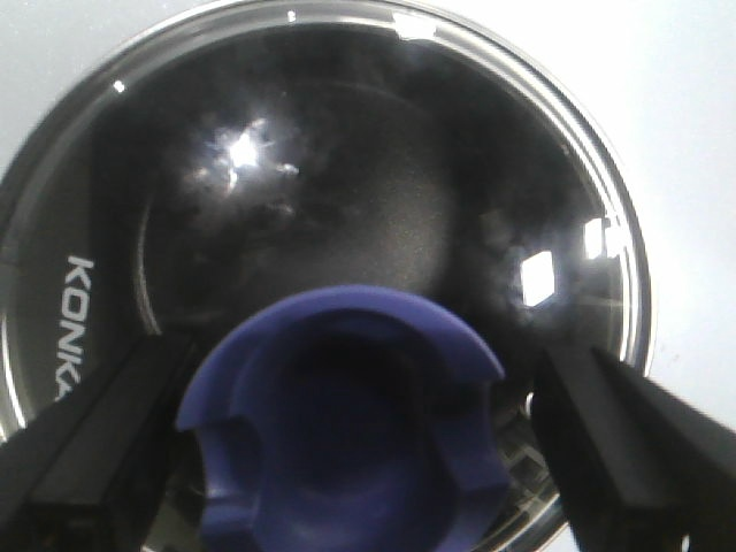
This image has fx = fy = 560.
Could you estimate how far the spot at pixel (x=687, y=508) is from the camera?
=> Approximately 71 millimeters.
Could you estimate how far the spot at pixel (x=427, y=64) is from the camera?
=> Approximately 193 millimeters.
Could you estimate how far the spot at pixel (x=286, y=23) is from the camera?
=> Approximately 178 millimeters.
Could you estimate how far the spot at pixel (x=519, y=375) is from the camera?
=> Approximately 197 millimeters.
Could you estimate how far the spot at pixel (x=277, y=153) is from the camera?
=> Approximately 205 millimeters.
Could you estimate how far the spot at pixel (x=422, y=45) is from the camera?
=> Approximately 188 millimeters.
